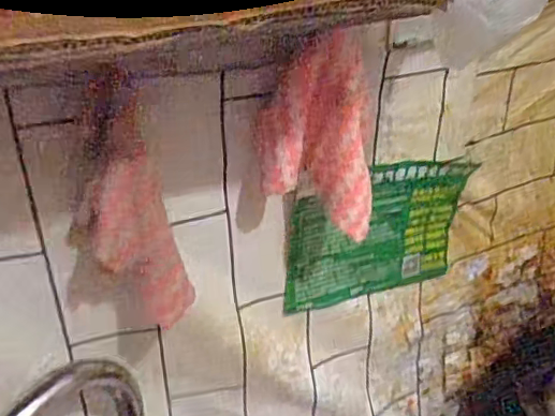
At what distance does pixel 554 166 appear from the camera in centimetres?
69.5

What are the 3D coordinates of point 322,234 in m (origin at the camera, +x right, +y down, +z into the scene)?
(0.043, 0.025, 0.571)

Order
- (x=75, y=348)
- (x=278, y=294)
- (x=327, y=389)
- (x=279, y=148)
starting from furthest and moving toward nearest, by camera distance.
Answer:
(x=327, y=389) → (x=278, y=294) → (x=75, y=348) → (x=279, y=148)

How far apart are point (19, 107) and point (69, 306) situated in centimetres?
16.7

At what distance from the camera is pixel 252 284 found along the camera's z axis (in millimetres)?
554

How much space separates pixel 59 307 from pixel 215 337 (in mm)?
139

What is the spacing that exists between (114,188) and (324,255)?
23.7 cm

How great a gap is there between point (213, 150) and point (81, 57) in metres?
0.128

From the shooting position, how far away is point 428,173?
1.958 ft

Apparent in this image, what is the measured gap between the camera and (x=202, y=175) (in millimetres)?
497

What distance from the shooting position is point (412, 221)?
2.033ft

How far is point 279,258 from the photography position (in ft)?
1.837

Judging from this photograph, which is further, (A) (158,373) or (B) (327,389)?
(B) (327,389)

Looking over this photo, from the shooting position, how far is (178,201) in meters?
0.492

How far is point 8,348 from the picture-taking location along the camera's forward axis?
0.488 m

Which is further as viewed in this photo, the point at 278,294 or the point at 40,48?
the point at 278,294

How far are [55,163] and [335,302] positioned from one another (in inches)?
12.05

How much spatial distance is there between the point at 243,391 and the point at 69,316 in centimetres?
19.7

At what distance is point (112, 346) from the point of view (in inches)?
20.75

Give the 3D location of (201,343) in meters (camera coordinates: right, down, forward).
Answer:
(-0.069, 0.123, 0.554)

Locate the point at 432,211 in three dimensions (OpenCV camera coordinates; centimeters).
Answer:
(16.0, 0.4, 62.5)

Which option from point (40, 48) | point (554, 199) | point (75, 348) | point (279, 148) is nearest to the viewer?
point (40, 48)
